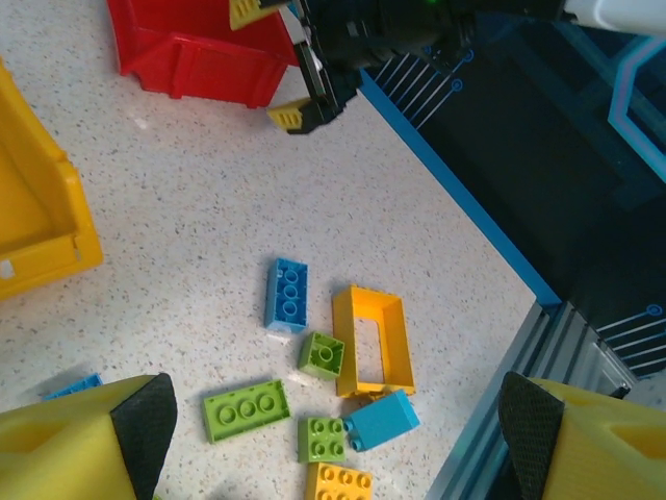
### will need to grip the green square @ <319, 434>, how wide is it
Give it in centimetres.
That'd be about 3.6 centimetres.

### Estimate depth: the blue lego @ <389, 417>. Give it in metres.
It's roughly 0.333 metres from the lens.

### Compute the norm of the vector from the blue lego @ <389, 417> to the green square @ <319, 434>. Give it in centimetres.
Around 6.0 centimetres, point to point.

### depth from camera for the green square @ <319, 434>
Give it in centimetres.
That's 31.6 centimetres.

